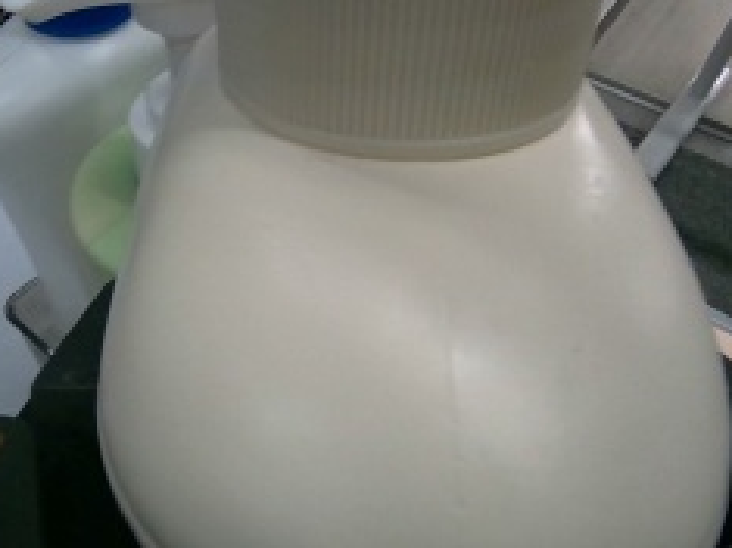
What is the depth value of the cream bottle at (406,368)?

6.0 cm.

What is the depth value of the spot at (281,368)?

6.0 cm.

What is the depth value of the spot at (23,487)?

6.2 cm.

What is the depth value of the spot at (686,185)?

144.2 cm.

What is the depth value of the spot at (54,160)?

21.4 cm.

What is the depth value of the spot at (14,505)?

5.9 cm.

